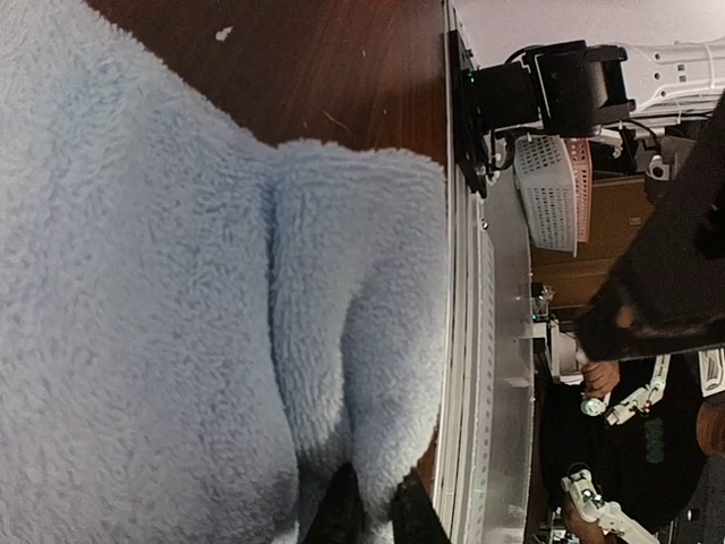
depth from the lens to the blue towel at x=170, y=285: 2.5 in
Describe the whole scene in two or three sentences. A fluffy light blue towel lies partly folded on a dark brown wooden surface, with the dark tips of a gripper at its edge. Beyond the table's edge are a black and white robotic arm, plastic baskets and cardboard. A person in dark clothing is partly visible in the background, with white mechanical devices near their hands.
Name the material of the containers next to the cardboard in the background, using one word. Plastic
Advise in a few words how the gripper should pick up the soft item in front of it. Pinch a folded edge and lift gently.
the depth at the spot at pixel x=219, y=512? 2.5 in
